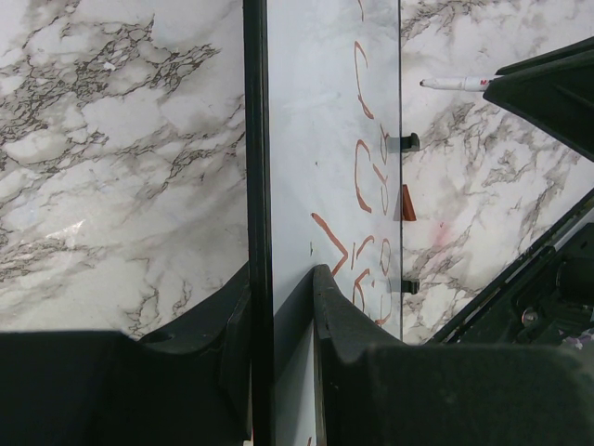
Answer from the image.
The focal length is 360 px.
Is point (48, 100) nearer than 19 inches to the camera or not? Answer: Yep.
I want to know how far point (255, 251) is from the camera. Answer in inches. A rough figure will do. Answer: 4
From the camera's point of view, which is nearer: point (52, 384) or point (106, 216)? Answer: point (52, 384)
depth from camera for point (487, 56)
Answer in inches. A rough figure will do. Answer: 18
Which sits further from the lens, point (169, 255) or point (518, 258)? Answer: point (518, 258)
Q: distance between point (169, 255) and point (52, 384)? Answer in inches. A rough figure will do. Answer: 11
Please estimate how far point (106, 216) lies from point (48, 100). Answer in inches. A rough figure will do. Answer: 4
